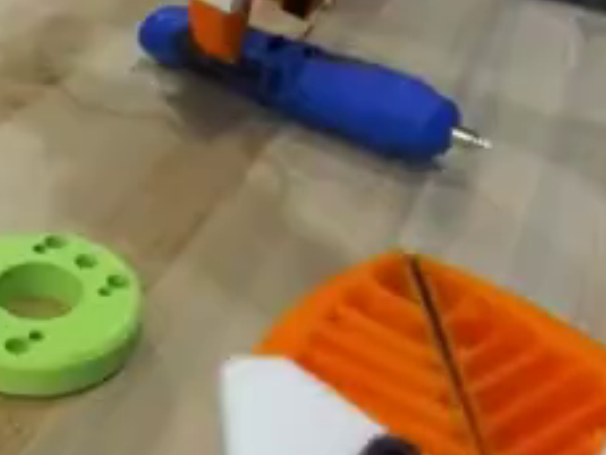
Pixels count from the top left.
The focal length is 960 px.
[request] Quick one: the spot at pixel column 218, row 85 or the spot at pixel column 88, row 406, which is farther out from the camera?
[reply] The spot at pixel column 218, row 85.
[request] How far apart are the spot at pixel column 445, row 41 and the spot at pixel column 218, row 85 in real space, point to point?
[reply] 20.2 cm.
[request] Would you say the spot at pixel column 70, row 355 or the spot at pixel column 445, row 41 is farther from the camera?
[reply] The spot at pixel column 445, row 41.
[request] Which of the spot at pixel column 519, row 115 and the spot at pixel column 276, row 300 is the camera farther from?
[reply] The spot at pixel column 519, row 115.
[request] What's the camera's distance to the spot at pixel column 284, row 19?
[reply] 71.0 cm.
[request] How far apart, point to point, are the spot at pixel column 276, row 300 and the spot at pixel column 70, row 355?
[reply] 11.3 cm.
